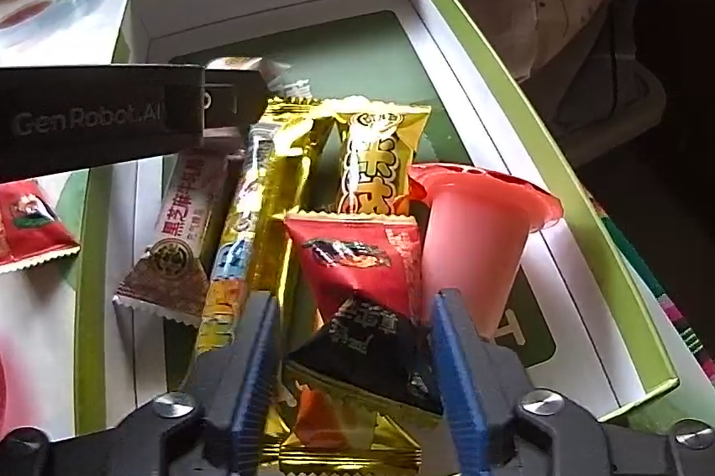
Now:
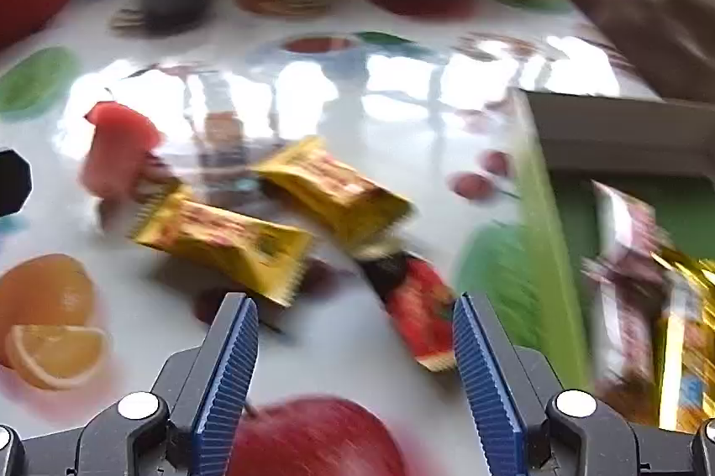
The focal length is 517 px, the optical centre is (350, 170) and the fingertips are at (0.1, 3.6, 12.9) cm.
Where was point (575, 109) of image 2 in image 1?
out of view
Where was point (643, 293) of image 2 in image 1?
[232, 159]
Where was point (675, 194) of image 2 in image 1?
[345, 39]
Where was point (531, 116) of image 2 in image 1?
[131, 10]
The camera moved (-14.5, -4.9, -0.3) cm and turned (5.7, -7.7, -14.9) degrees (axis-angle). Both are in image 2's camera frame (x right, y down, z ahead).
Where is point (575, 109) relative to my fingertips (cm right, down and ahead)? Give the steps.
In image 1: out of view, so can't triangulate
Depth ≈ 26.8 cm
Right of the camera ≈ 12.5 cm
Down from the camera ≈ -3.4 cm
From the fingertips = (right, down, depth) - fingertips = (12.5, -3.4, 26.8) - (0.1, 3.6, 12.9) = (12.4, -7.0, 13.9) cm
Would the fingertips close on that exact spot? no
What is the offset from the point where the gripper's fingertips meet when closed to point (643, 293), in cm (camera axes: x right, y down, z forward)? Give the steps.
In image 1: (232, 159)
Lens distortion: too large to triangulate
Depth ≈ 18.8 cm
Right of the camera ≈ 12.3 cm
Down from the camera ≈ 5.2 cm
From the fingertips = (right, down, depth) - fingertips = (12.3, 5.2, 18.8) - (0.1, 3.6, 12.9) = (12.2, 1.6, 5.9) cm
Would the fingertips close on that exact spot? no
